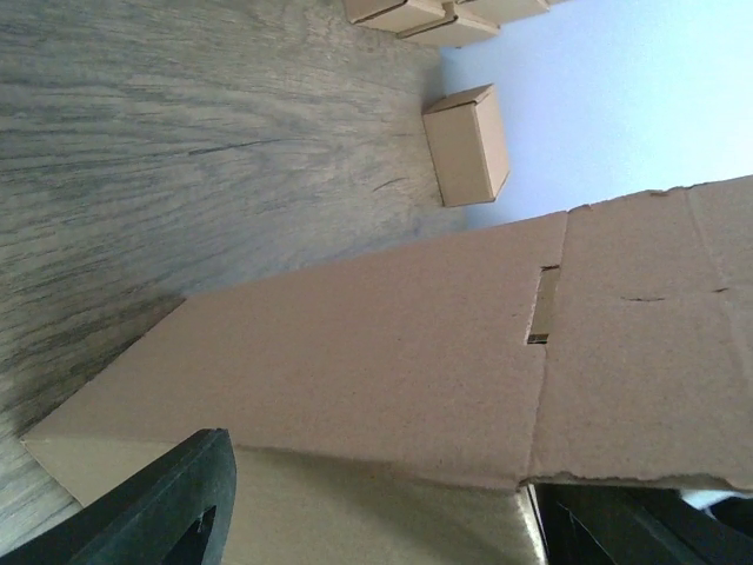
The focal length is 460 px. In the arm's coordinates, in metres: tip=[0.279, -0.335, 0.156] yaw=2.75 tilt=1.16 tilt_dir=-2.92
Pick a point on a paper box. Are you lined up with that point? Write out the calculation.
Paper box: at (374, 18)
Spot straight below the gripper: (162, 426)
Gap right in the image ≈ 0.219 m
Gap up in the image ≈ 0.287 m
Image right, in the arm's axes = (cos(yaw), sin(yaw)) = (cos(2.75), sin(2.75)) = (-0.924, 0.382)
Image up, in the arm's axes = (-sin(yaw), cos(yaw)) = (-0.382, -0.924)
Move = gap right · image right + gap up · image up = 0.219 · (-0.924, 0.382) + 0.287 · (-0.382, -0.924) = (-0.312, -0.182) m
New position = tip + move = (0.279, -0.335) + (-0.312, -0.182) = (-0.033, -0.517) m
Distance to move = √((-0.312)² + (-0.182)²) = 0.361 m
Lined up (within 0.02 m)? 0.361 ≥ 0.02, so no
